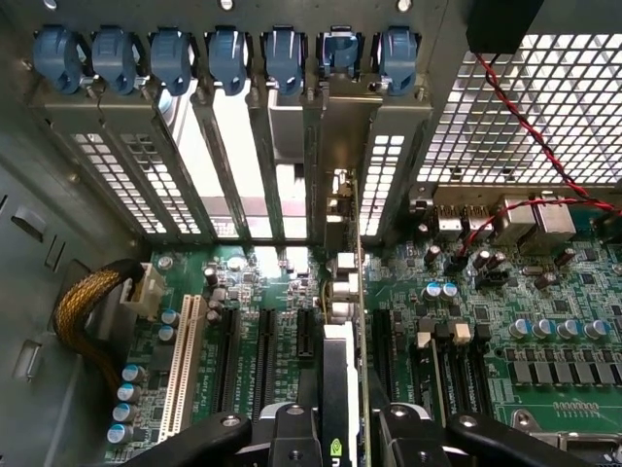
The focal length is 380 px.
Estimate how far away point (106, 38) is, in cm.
13.1
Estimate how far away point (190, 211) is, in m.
0.202
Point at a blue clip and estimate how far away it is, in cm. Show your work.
Location: (223, 53)
Opposite edges: (209, 61), (245, 61)
Apparent span = 245 - 209 = 36 px
True span: about 1.2 cm
Depth = focal length * true span / apparent span = 380 * 1.2 / 36 = 12.7 cm
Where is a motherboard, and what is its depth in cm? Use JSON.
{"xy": [505, 321], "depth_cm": 20.9}
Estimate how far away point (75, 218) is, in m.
0.171
